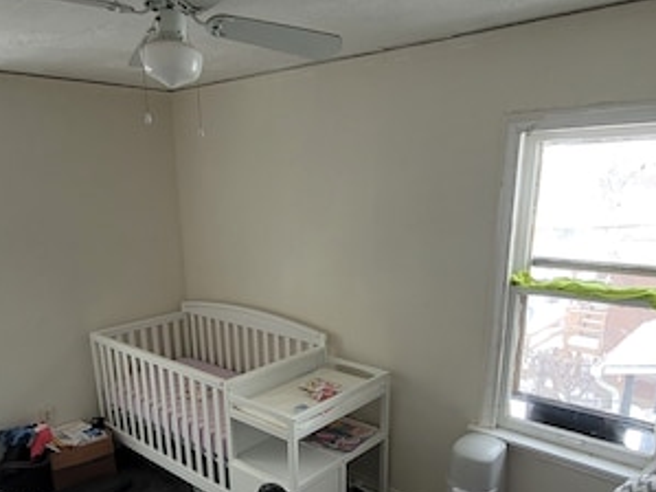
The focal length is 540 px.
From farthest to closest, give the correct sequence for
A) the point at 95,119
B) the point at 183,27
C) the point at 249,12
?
1. the point at 95,119
2. the point at 249,12
3. the point at 183,27

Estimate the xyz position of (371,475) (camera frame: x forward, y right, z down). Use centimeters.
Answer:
(286, 24, 131)

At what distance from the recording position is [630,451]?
211 cm

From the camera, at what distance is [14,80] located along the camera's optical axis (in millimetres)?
2993

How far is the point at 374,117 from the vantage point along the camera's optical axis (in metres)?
2.69

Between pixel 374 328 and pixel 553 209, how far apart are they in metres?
1.03

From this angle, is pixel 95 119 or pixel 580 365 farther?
pixel 95 119

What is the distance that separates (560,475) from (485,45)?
182 centimetres

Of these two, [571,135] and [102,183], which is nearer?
[571,135]

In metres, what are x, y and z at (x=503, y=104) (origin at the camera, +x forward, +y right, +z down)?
(2.32, 0.70, -0.54)

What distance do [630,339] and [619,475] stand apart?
544 mm

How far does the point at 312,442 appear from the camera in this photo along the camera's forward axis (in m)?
2.61

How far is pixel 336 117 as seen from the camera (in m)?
2.83

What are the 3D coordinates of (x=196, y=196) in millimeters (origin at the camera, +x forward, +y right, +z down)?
(3647, -894, -292)

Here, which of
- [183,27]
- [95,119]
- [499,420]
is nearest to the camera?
[183,27]

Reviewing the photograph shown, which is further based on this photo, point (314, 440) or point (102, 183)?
point (102, 183)

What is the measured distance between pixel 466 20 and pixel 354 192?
916 mm

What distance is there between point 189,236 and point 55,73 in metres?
1.23

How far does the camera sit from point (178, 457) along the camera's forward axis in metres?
2.87

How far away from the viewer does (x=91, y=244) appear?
3316 mm

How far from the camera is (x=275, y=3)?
74.8 inches

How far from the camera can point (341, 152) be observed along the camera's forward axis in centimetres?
283

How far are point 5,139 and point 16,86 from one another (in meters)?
0.29
